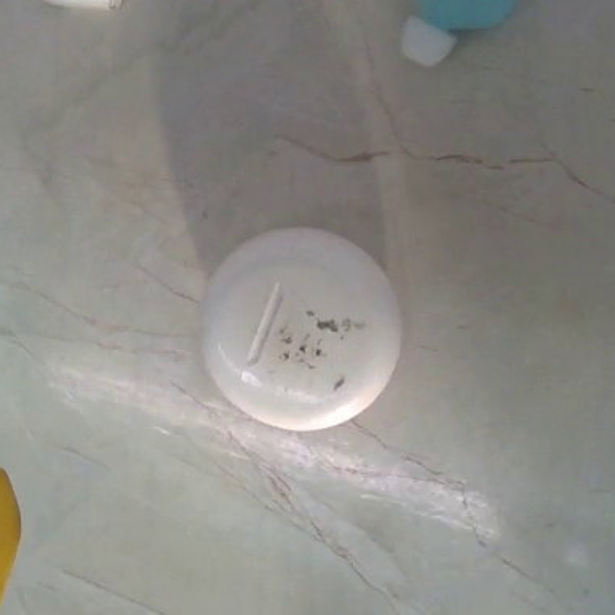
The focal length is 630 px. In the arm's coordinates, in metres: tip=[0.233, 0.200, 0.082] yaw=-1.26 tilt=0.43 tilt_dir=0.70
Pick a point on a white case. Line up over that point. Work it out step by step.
White case: at (301, 326)
Where the gripper would land: (363, 400)
Error right in the image ≈ -0.013 m
Error up in the image ≈ 0.017 m
Image right, in the arm's axes = (cos(yaw), sin(yaw)) = (cos(-1.26), sin(-1.26)) = (0.306, -0.952)
Image up, in the arm's axes = (-sin(yaw), cos(yaw)) = (0.952, 0.306)
Move = error right × image right + error up × image up = -0.013 × (0.306, -0.952) + 0.017 × (0.952, 0.306) = (0.012, 0.018) m
New position = tip + move = (0.233, 0.200) + (0.012, 0.018) = (0.245, 0.218) m
Distance to move = √(0.012² + 0.018²) = 0.022 m
Lined up already (within 0.02 m)? 0.022 ≥ 0.02, so no
